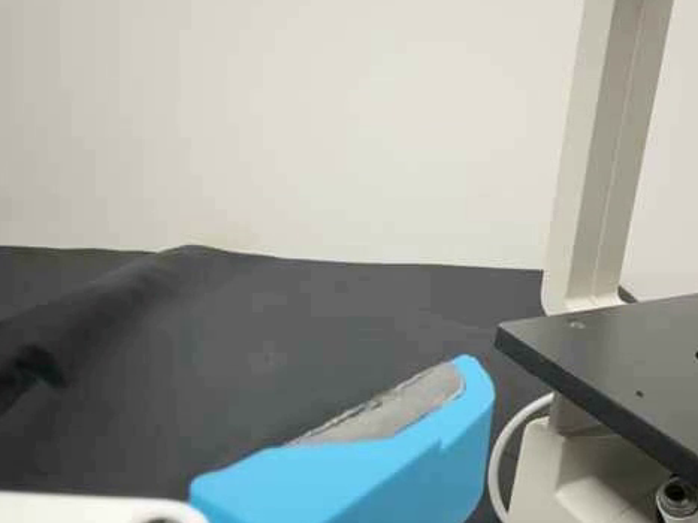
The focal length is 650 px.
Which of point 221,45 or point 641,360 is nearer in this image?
point 641,360

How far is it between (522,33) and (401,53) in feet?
0.54

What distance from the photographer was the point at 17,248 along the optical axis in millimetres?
1029

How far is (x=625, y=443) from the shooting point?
0.33 metres

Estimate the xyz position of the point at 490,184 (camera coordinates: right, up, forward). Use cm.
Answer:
(20.7, 11.2, 94.2)

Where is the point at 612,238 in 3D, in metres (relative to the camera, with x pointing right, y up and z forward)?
(0.148, 0.013, 0.358)

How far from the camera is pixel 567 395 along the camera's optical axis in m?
0.26

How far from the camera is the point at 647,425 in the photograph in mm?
225

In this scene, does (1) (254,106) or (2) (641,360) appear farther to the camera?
(1) (254,106)

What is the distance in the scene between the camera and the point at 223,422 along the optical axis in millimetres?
555

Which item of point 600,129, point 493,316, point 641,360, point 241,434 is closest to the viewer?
point 641,360

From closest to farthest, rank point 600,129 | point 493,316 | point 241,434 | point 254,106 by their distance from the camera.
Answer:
point 600,129
point 241,434
point 493,316
point 254,106

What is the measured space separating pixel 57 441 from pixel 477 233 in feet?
2.08

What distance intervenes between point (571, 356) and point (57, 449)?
1.362 feet

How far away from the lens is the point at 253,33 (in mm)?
913

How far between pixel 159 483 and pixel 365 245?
0.56 m

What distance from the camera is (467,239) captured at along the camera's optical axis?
96.8cm

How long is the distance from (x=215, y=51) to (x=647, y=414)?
32.63 inches

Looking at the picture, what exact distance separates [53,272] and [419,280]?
50.0 cm

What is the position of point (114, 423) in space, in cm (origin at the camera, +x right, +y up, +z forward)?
(-19.3, -13.5, 55.2)

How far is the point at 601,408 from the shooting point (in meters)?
0.24

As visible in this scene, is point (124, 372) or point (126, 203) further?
point (126, 203)

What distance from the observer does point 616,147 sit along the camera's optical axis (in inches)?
13.38
